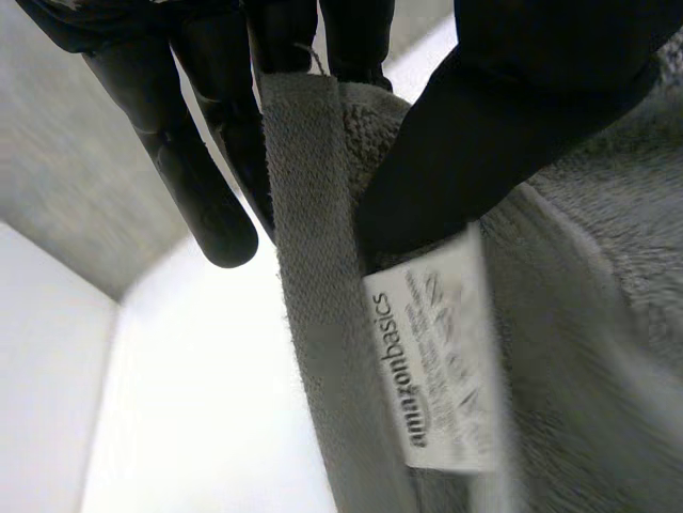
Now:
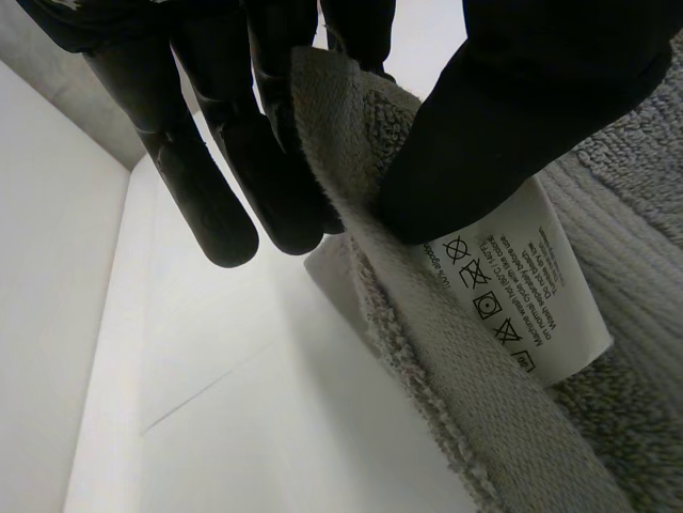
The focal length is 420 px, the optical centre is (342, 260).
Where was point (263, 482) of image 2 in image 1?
out of view
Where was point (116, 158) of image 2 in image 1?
[103, 291]
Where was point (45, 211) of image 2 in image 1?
[14, 383]
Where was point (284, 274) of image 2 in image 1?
[314, 495]
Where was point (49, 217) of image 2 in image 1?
[19, 390]
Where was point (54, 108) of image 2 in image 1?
[37, 247]
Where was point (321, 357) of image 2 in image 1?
out of view
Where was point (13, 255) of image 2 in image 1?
out of view
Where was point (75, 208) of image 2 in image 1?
[52, 369]
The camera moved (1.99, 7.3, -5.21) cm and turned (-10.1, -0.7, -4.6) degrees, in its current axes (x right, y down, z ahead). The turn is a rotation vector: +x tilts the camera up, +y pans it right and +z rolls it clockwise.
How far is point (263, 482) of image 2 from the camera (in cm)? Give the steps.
Match in image 1: out of view, so can't triangulate
Depth by eye ≈ 19.7 cm
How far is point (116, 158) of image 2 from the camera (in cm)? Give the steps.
Match in image 1: (103, 291)
Lens distortion: small
Without the rotation = (103, 291) rotated by (10.1, 0.7, 4.6) degrees = (109, 198)
Parallax in y = 198 - 158 = 40 px
Pixels from centre = 198 - 260 = -62 px
Depth = (focal length * move down - pixels from centre * move ahead) / parallax = (420 * 7.3 - (-62) * (-5.21)) / 40 = (3066 - 323.02) / 40 = 2742.98 / 40 = 68.6 cm
